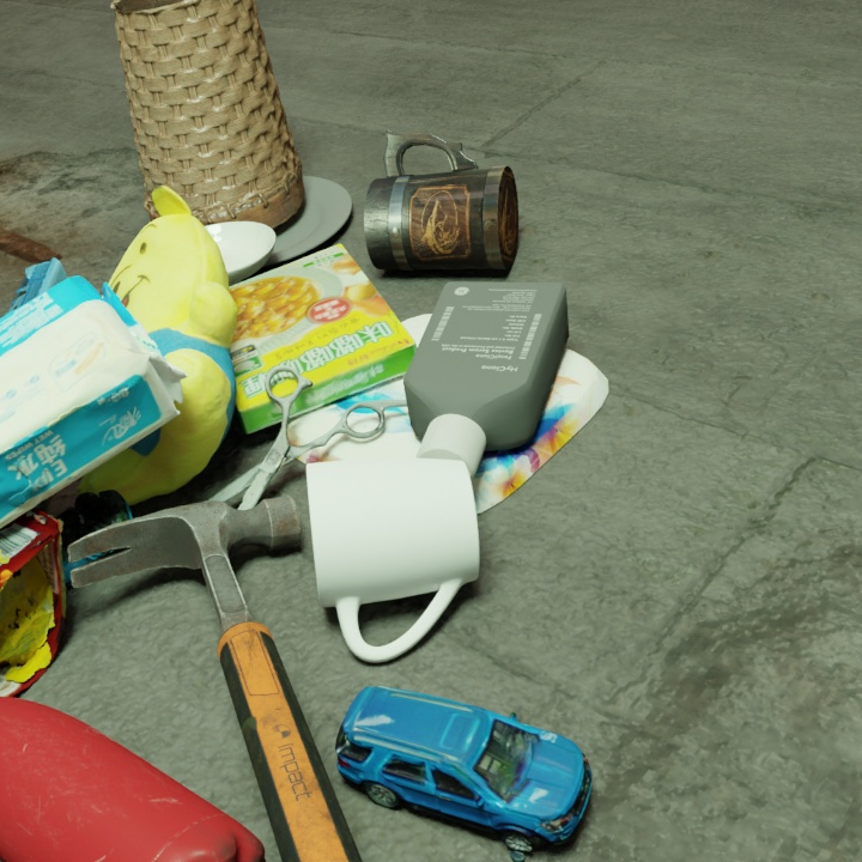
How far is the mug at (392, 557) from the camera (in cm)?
60.9
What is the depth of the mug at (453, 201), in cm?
88.2
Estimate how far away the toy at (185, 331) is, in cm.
76.8
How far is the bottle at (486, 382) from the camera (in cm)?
70.1
